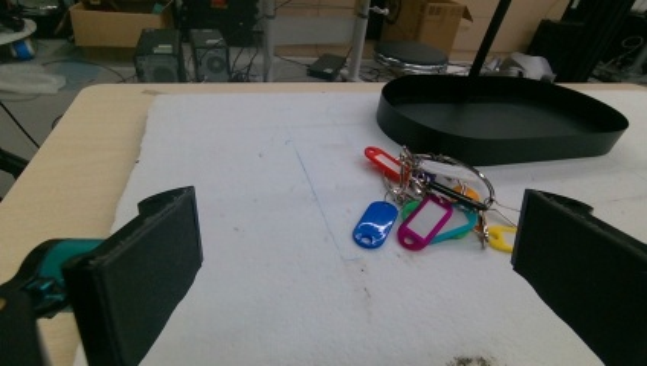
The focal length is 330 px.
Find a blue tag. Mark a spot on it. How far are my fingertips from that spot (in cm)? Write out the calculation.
Where the fingertips would meet: pixel (351, 204), depth ~ 11.4 cm
Blue tag: pixel (374, 226), depth ~ 22.7 cm
Forward = object depth - fingertip depth = 22.7 - 11.4 = 11.3 cm
Right of the fingertips ~ 2.5 cm
Down from the fingertips ~ 2.2 cm
Straight-line distance = sqrt(forward**2 + right**2 + down**2) = sqrt(11.3**2 + 2.5**2 + 2.2**2) = 11.8 cm
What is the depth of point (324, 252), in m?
0.211
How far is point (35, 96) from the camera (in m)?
1.739
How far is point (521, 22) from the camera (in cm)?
241.5
